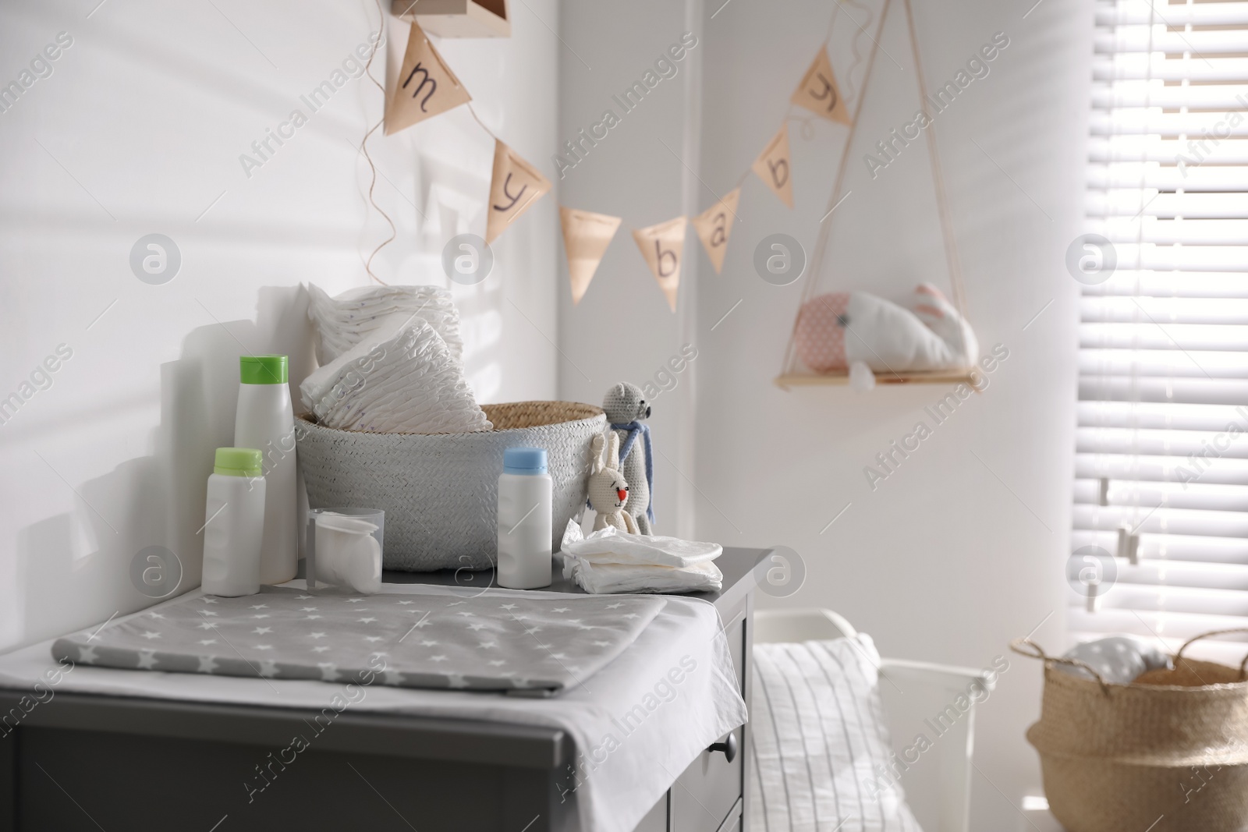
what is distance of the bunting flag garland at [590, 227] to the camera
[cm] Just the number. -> 225.6
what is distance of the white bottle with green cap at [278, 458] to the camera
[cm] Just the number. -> 144.0
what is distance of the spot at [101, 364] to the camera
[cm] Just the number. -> 133.1
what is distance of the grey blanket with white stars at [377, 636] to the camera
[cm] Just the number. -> 124.5
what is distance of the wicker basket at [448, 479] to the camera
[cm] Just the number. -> 147.4
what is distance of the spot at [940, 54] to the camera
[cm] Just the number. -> 255.0
